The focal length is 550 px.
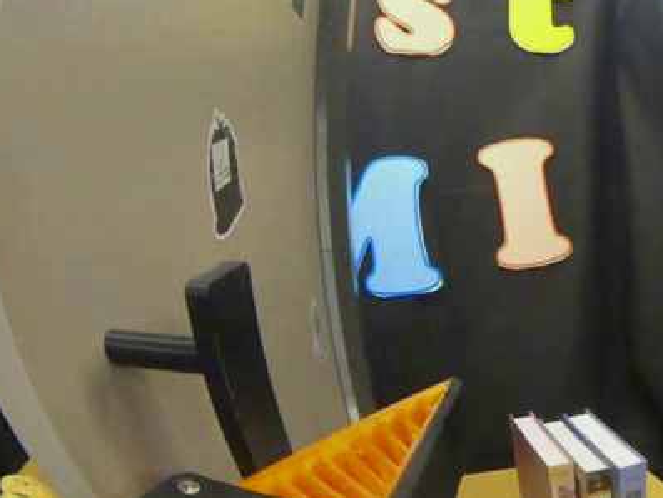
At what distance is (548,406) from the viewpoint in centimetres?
109.7

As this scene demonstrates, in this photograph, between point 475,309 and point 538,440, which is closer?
point 538,440

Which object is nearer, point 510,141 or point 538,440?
point 538,440

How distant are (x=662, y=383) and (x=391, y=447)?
1.113m

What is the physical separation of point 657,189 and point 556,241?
0.814 ft

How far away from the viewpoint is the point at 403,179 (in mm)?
1082

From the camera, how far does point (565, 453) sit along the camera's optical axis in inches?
22.08

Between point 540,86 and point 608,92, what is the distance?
0.164 metres

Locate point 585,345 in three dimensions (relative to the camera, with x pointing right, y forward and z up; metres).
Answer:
(0.524, 1.082, -0.254)

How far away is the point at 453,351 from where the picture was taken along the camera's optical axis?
1105mm

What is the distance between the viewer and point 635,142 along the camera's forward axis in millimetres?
995

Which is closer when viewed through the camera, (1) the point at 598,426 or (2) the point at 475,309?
(1) the point at 598,426

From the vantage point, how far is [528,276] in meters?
1.082

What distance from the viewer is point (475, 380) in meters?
1.106

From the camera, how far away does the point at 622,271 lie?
1053mm

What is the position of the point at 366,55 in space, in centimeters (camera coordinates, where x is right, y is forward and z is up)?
(5.3, 108.1, 45.0)

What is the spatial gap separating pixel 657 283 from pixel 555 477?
0.640m

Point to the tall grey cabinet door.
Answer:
[156,82]

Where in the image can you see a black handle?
(214, 350)
